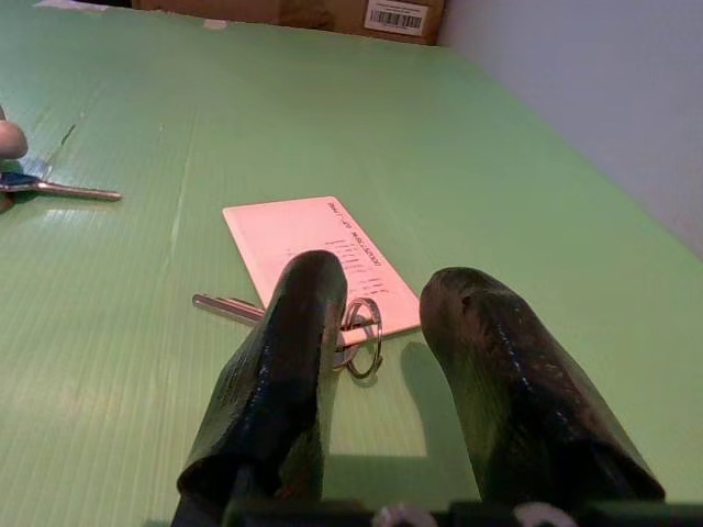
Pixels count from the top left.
Is the separation between the spot at pixel x=86, y=317 and the camera under 30 cm? (Y/N)
Y

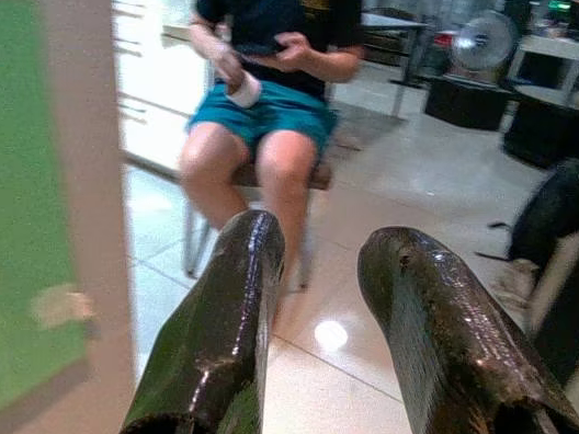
Is the separation between the spot at pixel x=84, y=286 and the camera under 30 cm? (Y/N)
N

